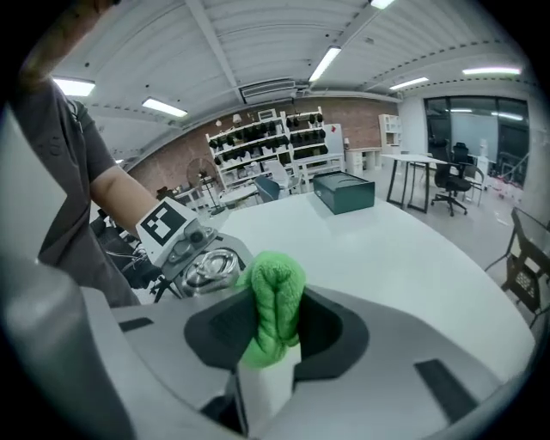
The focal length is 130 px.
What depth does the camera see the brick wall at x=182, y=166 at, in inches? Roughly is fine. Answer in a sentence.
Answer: The distance from the camera to the brick wall at x=182, y=166 is 141 inches.
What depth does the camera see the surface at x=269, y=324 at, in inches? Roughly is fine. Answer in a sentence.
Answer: The distance from the camera to the surface at x=269, y=324 is 4 inches.
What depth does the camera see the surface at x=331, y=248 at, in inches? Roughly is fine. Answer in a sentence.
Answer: The distance from the camera to the surface at x=331, y=248 is 10 inches.
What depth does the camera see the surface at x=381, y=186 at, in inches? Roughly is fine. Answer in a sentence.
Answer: The distance from the camera to the surface at x=381, y=186 is 95 inches.
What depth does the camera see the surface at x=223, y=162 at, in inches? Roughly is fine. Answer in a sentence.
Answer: The distance from the camera to the surface at x=223, y=162 is 126 inches.
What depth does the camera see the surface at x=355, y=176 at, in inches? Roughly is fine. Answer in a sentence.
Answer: The distance from the camera to the surface at x=355, y=176 is 17 inches.
